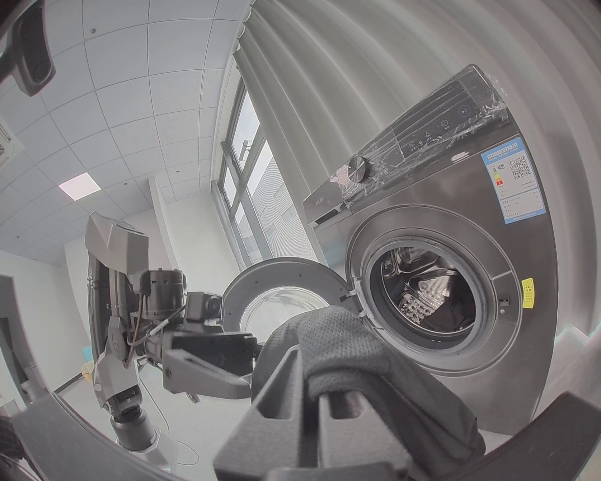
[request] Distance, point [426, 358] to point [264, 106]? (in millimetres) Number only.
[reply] 1764
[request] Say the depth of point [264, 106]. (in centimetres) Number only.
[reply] 128.7
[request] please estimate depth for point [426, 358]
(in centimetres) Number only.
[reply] 37.7
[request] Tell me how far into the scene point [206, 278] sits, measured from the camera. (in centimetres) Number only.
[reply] 356.3
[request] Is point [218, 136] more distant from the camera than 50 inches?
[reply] Yes.
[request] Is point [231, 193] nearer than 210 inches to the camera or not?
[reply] Yes.
